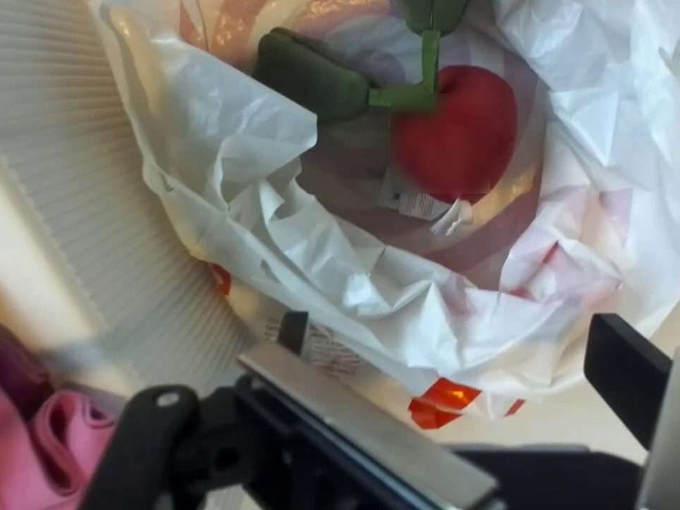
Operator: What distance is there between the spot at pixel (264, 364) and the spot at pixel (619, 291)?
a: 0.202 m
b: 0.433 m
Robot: a
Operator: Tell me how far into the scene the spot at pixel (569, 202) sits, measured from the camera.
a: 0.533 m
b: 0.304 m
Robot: b
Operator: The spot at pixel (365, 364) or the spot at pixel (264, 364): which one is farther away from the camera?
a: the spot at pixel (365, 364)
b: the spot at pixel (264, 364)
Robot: a
